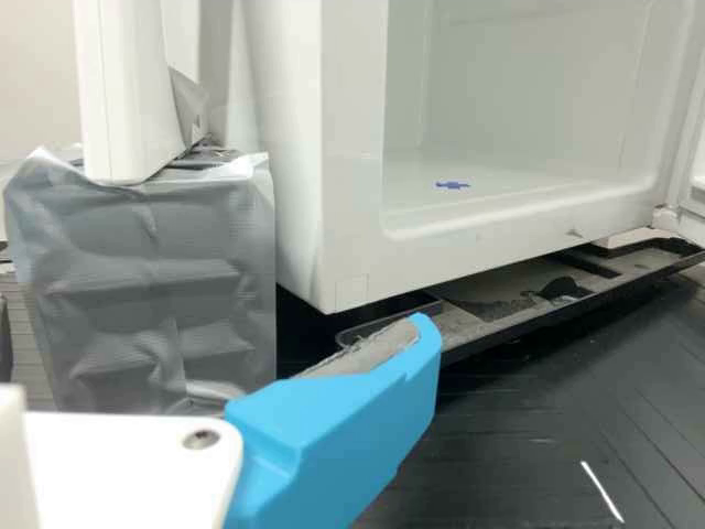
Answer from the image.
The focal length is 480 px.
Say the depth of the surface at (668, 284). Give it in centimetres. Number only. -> 35
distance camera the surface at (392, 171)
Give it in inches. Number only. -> 16
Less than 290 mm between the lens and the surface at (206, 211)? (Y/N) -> Y
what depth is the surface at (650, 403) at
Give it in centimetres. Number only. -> 23
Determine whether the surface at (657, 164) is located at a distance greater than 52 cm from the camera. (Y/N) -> N
